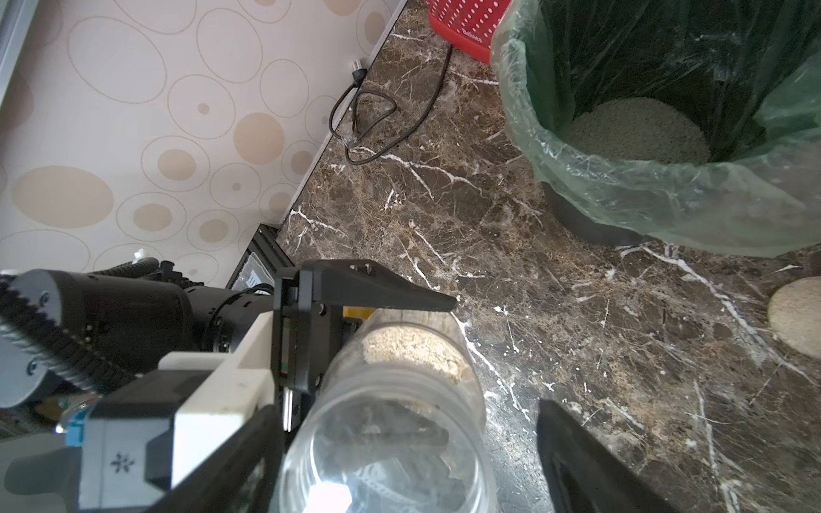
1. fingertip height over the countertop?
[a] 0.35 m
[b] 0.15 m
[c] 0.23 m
a
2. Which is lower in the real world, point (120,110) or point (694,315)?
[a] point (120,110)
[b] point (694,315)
b
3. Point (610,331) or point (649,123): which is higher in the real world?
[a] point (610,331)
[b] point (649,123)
b
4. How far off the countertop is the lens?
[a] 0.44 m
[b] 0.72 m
a
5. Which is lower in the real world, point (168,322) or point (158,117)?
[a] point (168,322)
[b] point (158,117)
b
